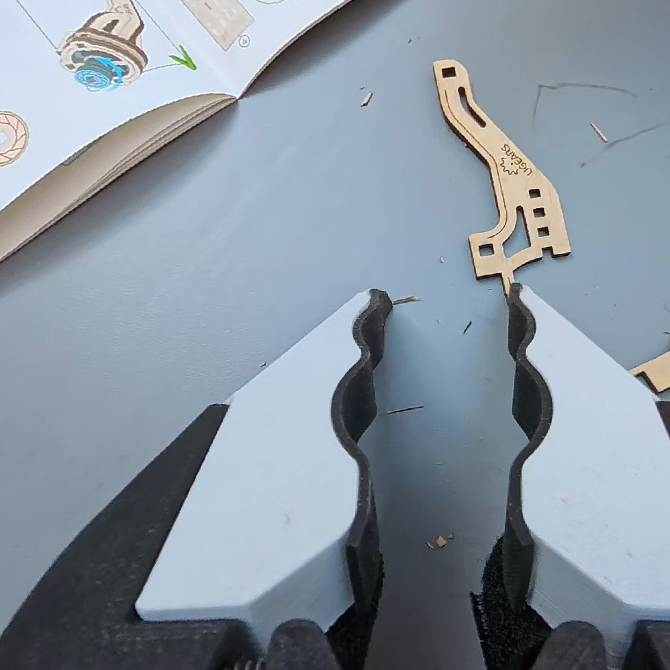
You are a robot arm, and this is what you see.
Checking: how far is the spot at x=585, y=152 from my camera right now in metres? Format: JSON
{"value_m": 0.15}
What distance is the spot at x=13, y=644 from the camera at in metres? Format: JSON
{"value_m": 0.07}
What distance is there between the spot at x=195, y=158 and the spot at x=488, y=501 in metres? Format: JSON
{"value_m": 0.13}
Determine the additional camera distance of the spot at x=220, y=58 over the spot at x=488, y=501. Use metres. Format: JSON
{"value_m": 0.03}
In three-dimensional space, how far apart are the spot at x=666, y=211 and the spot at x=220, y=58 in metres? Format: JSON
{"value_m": 0.14}
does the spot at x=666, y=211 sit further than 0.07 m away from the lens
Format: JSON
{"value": true}
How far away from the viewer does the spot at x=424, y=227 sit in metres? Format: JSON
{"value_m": 0.16}
